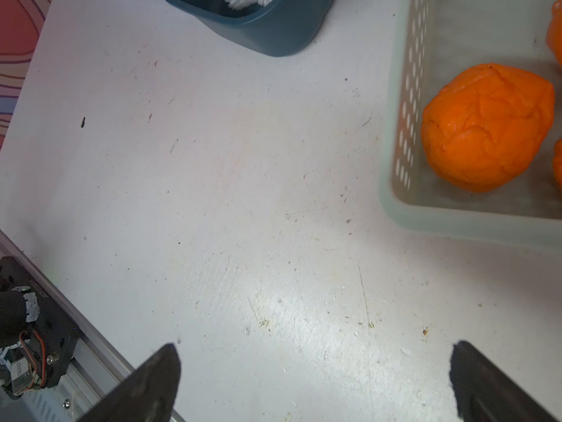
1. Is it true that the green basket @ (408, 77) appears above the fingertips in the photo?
Yes.
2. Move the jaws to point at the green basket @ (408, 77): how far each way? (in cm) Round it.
5 cm right and 7 cm up should do it.
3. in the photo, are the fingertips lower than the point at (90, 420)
No.
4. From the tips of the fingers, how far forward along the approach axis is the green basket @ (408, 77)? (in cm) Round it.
Roughly 10 cm ahead of the tips.
